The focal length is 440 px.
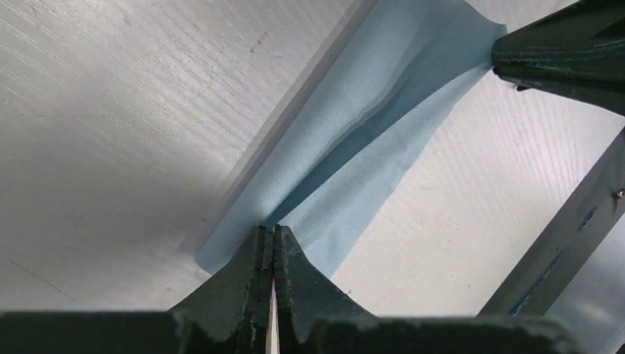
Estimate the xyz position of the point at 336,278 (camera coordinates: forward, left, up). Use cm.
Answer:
(20.9, -0.9, -4.6)

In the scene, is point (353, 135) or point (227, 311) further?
point (353, 135)

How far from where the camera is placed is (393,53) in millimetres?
170

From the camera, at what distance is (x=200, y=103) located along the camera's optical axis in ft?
0.433

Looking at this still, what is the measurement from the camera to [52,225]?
0.119m

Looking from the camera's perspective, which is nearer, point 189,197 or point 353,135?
point 189,197

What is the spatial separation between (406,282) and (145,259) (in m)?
0.152

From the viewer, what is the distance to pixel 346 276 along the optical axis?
214 millimetres

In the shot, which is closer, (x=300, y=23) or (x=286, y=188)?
(x=300, y=23)

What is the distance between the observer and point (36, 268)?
0.396ft

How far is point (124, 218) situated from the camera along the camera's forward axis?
0.132 m

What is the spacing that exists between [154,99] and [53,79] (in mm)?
26

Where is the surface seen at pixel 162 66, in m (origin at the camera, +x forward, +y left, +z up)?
(0.121, 0.042, 0.030)

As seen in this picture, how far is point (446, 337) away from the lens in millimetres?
36

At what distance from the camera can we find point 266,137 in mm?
152

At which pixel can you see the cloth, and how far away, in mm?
[370,123], 177 mm

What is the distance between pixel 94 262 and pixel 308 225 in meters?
0.080

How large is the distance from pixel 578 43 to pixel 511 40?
0.091ft
